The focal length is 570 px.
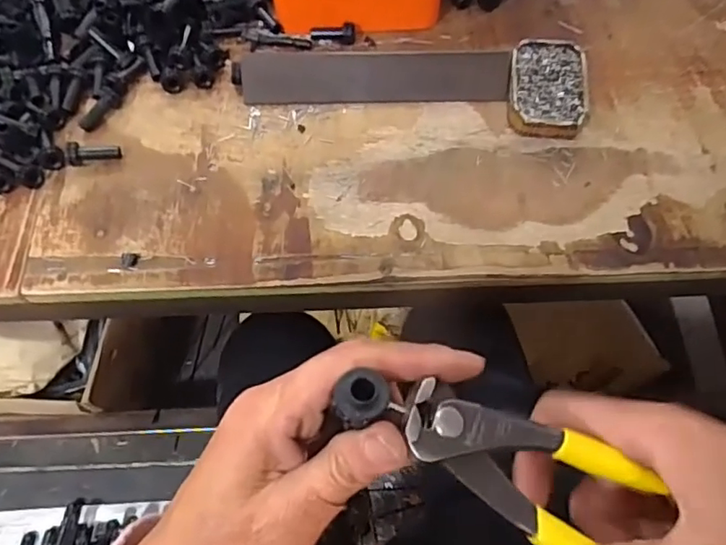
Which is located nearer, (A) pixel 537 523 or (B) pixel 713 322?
(A) pixel 537 523

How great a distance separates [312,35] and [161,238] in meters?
0.222

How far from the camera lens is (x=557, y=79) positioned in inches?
18.49

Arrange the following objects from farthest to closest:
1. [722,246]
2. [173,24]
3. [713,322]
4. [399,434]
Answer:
[713,322], [173,24], [722,246], [399,434]

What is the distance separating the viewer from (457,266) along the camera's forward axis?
0.417m

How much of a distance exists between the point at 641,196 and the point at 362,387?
339 mm

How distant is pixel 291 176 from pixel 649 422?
320 mm

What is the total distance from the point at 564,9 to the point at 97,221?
436mm

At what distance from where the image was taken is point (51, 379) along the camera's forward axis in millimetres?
909

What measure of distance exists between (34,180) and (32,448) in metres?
0.837

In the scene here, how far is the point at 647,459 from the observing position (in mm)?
206

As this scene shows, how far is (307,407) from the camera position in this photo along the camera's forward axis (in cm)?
20.7

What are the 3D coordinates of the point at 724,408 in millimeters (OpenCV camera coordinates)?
(635, 238, 971)

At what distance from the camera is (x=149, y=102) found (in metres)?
0.482

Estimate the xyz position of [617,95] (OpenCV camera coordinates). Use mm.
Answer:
(214, -148, 475)

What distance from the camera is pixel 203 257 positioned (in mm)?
422

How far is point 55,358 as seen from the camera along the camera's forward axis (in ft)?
2.955

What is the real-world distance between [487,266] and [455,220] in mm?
45

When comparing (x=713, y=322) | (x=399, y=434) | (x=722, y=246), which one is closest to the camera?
(x=399, y=434)

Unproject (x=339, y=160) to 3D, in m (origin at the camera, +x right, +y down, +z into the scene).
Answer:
(-0.018, -0.089, 0.460)

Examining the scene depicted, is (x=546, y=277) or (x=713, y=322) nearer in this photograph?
(x=546, y=277)

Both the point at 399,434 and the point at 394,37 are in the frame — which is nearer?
the point at 399,434

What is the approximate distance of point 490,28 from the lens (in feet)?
1.670
